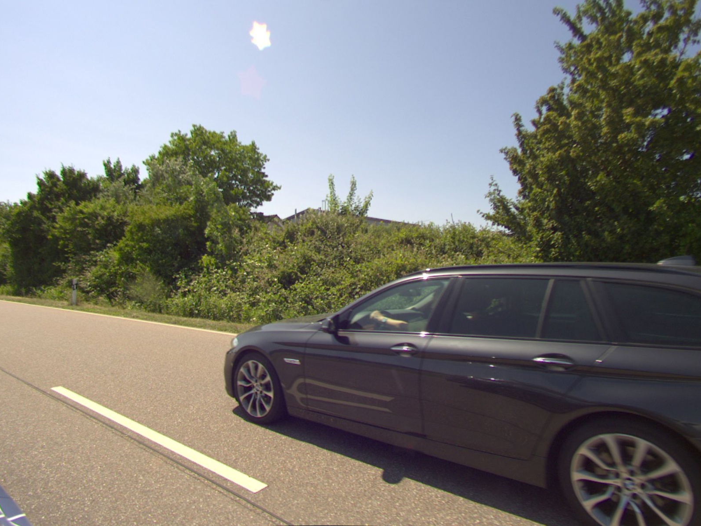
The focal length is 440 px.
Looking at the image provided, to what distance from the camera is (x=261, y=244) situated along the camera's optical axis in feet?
60.3

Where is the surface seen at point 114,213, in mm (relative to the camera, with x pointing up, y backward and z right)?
(2847, -25009, -13915)

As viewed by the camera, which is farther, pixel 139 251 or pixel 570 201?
pixel 139 251

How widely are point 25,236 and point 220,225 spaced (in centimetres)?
1924

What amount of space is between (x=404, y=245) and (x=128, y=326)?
8591 mm

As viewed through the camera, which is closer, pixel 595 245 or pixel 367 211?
pixel 595 245

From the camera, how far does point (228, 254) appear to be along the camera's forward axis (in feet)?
55.8

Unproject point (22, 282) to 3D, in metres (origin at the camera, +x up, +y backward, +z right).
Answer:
(-1.32, -28.29, -22.08)

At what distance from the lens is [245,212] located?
68.7 feet

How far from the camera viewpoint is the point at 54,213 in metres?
26.3

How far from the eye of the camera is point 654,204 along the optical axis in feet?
28.0

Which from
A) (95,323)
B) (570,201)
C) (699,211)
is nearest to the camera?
(699,211)

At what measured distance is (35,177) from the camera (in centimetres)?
2743

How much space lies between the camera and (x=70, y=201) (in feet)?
91.4

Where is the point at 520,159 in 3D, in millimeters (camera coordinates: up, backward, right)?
(2257, -9990, 3782)

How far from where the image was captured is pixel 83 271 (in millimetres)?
22492

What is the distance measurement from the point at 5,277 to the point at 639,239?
38783 millimetres

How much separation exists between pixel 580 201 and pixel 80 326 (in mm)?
12399

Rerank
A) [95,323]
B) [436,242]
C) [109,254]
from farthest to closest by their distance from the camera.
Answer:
[109,254] > [436,242] > [95,323]

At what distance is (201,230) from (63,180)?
16745 millimetres

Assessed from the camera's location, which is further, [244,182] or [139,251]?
[244,182]

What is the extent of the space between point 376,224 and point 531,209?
7674 mm

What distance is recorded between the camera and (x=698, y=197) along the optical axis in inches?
333
